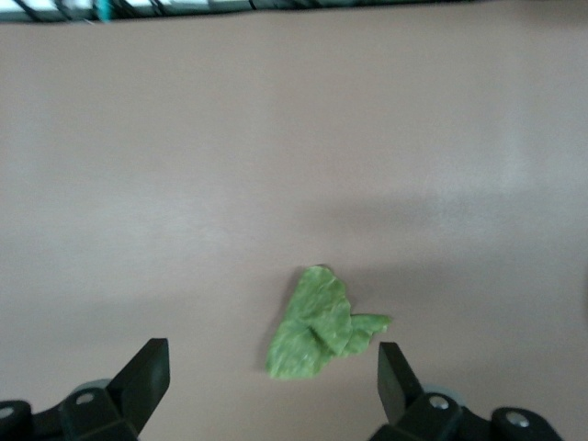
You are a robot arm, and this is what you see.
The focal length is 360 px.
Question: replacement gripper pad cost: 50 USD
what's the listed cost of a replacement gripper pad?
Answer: A replacement gripper pad costs 50 USD.

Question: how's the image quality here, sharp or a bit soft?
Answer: a bit soft and grainy

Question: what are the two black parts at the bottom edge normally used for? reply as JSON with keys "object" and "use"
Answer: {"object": "gripper fingers", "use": "grasping and holding objects"}

Question: L/R offset to the lettuce at pixel (322, 326) from the tips (mm)?
Answer: 34 to the right

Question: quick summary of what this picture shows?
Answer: A crumpled green leaf that looks like lettuce lies on a plain light surface, with two black gripper fingers at the bottom of the frame and some dark cables along the top edge.

Question: Along the gripper's pointing direction, how far is the fingertip plane from the lettuce at pixel (322, 326) (mm)? Just the number.
Answer: 174

